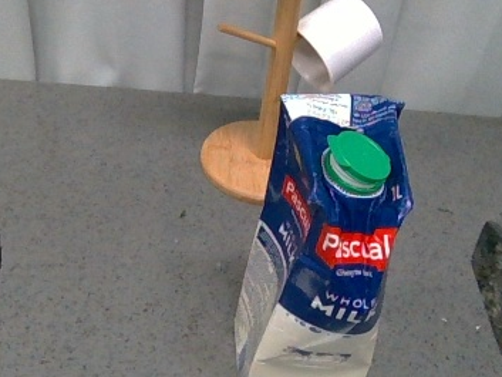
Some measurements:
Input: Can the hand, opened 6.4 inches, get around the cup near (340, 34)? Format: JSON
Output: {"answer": true}
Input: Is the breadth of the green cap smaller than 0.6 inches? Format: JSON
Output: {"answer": false}
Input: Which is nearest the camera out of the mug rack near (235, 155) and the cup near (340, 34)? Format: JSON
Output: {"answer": "cup"}
